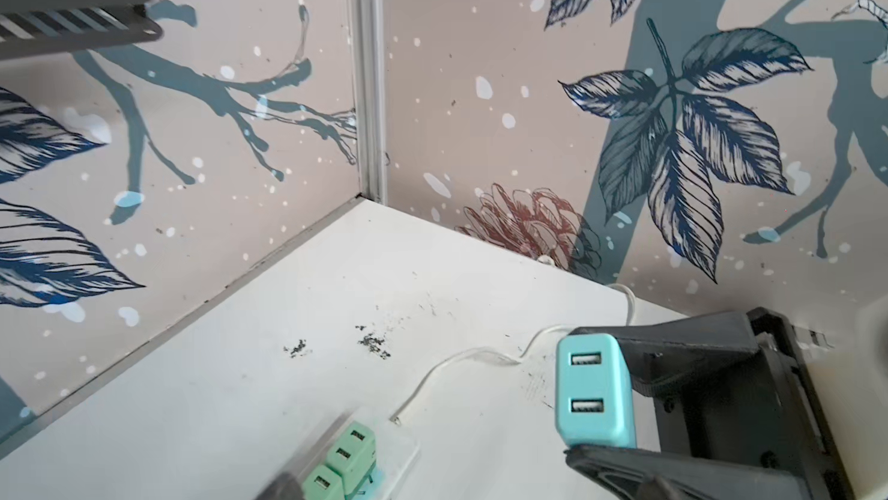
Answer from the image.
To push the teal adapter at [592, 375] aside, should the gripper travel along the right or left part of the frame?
right
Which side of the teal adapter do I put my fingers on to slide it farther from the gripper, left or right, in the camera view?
left
